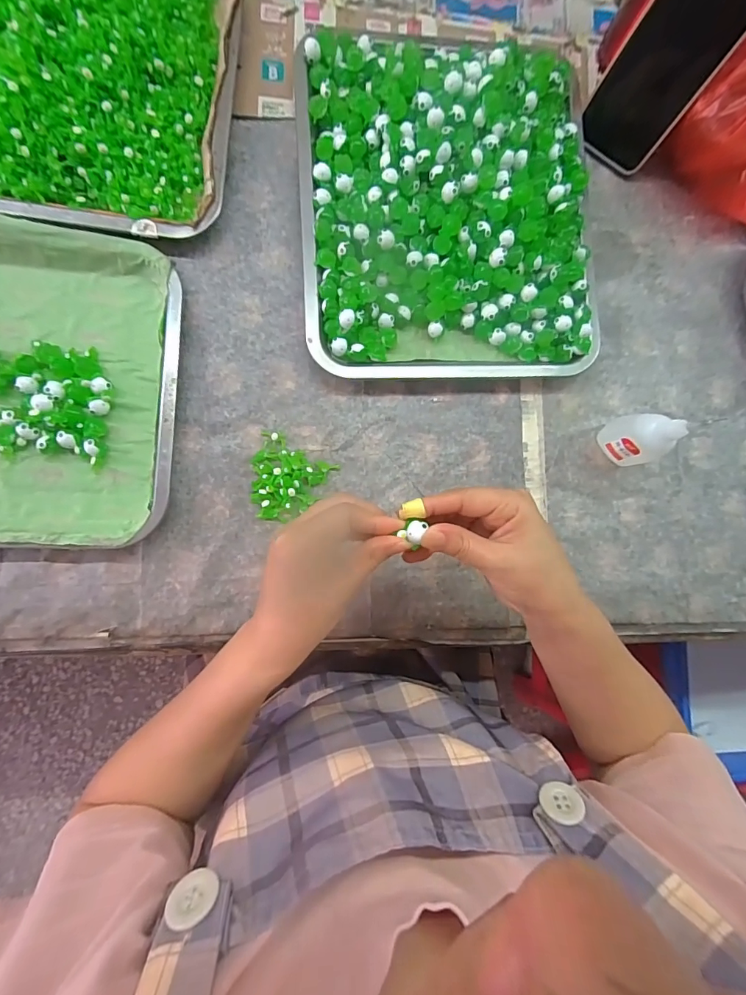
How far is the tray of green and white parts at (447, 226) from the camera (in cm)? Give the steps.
Edges: (447, 40), (447, 379)
Actual size ≈ 29.2 cm
Size in the image = 379 - 40 = 339 px
Focal length ≈ 430 px
Distance = focal length · actual size / size in the image = 430 · 29.2 / 339 = 37.0 cm
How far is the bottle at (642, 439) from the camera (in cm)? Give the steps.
Edges: (597, 443), (688, 432)
Actual size ≈ 7.8 cm
Size in the image = √((688 - 597)² + (443 - 432)²) = 92 px
Distance = focal length · actual size / size in the image = 430 · 7.8 / 92 = 36.5 cm
